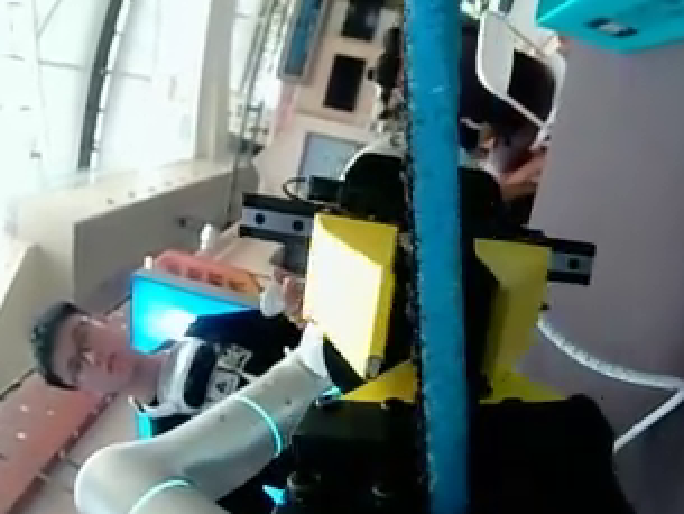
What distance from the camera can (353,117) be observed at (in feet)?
24.16

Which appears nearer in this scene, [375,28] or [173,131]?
[375,28]

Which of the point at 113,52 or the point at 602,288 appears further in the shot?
the point at 113,52

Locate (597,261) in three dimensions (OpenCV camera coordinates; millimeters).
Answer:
(333, 14, 558)

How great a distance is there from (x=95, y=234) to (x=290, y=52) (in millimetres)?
4177

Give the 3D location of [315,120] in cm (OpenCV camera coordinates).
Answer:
(-48.4, -220.3, 751.4)

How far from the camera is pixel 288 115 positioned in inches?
298.25

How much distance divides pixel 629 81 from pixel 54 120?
7487mm

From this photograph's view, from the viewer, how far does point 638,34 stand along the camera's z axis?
1.392 ft

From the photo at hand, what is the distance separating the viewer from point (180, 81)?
7.35m

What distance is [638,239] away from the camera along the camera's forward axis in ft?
1.51

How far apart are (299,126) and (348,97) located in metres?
0.96

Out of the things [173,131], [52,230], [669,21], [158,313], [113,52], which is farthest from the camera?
[173,131]

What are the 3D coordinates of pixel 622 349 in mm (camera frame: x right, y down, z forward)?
(307, 116, 460)

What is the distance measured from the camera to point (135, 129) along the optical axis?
7378 mm

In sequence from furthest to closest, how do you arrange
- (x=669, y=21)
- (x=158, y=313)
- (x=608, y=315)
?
(x=158, y=313)
(x=608, y=315)
(x=669, y=21)

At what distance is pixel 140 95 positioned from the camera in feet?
23.69

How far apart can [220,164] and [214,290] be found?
22.692 ft

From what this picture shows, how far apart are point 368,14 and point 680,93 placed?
7.18 m

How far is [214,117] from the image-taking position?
778.7 cm

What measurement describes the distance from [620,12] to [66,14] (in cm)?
758.0

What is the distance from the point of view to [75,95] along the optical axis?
246.66 inches
